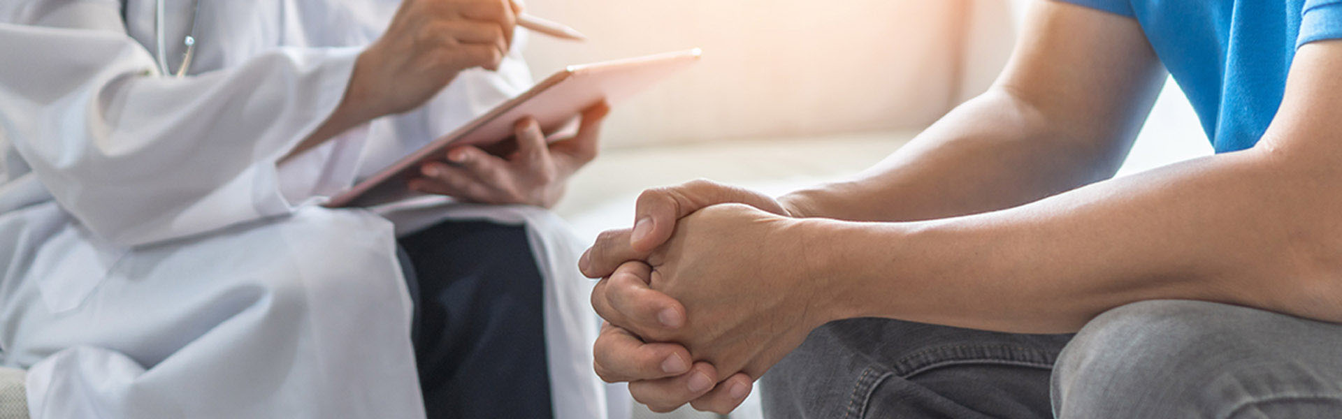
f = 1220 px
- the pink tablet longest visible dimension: 24 cm.
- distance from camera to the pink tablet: 69 cm.
